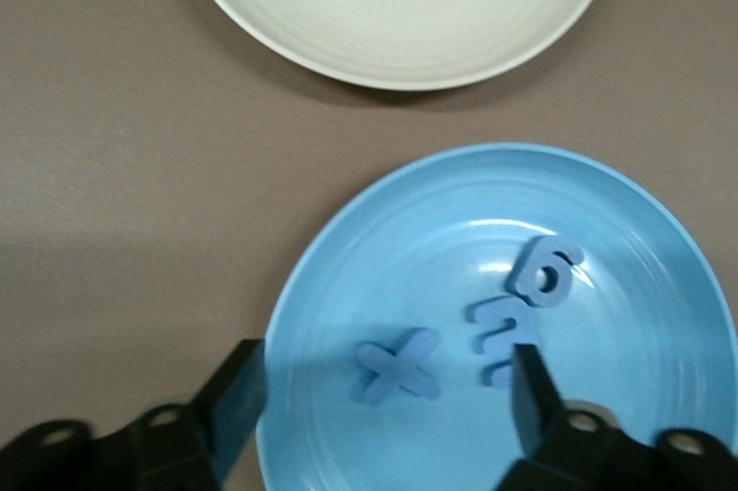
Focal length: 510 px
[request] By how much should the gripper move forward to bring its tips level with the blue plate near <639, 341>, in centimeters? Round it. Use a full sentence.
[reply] For the fingertips to be even with the blue plate near <639, 341>, the arm must advance 6 cm.
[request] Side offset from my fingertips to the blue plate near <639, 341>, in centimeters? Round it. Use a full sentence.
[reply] The left-right offset of the blue plate near <639, 341> with respect to the end effector is 11 cm right.
